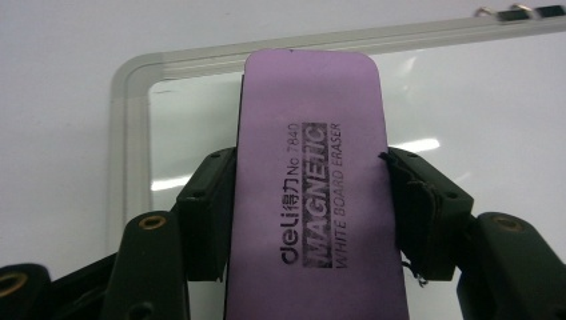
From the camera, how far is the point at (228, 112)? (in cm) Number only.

13.9

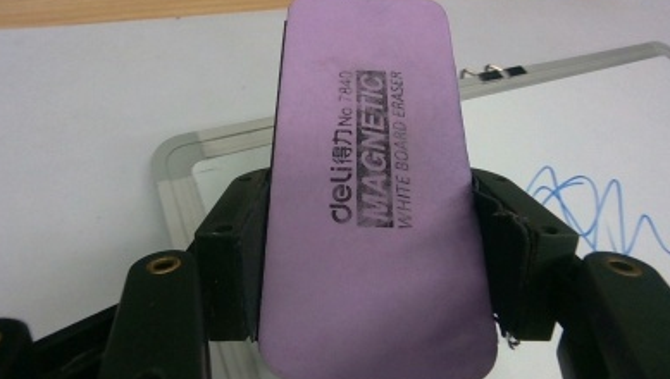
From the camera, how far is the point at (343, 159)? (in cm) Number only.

8.3

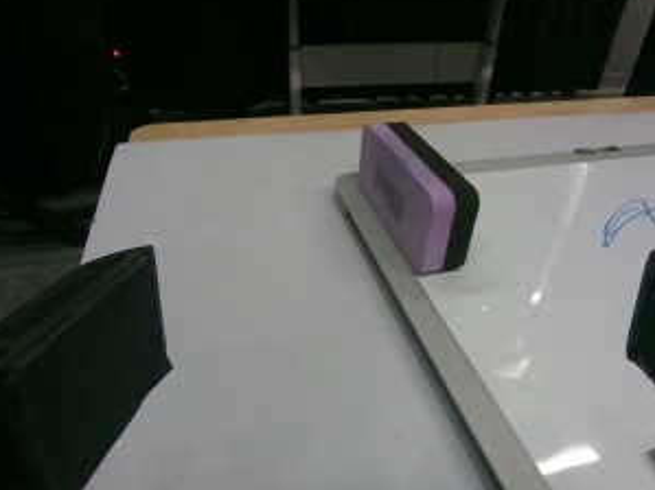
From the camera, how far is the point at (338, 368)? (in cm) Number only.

22.0

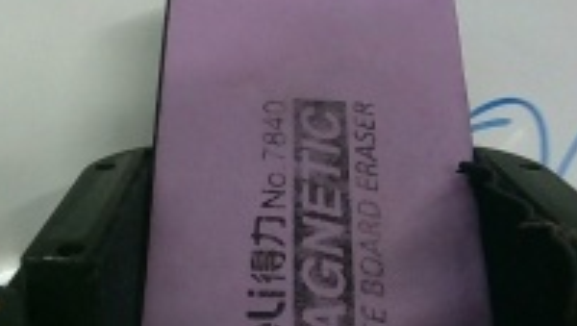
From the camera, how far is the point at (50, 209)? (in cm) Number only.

11.6

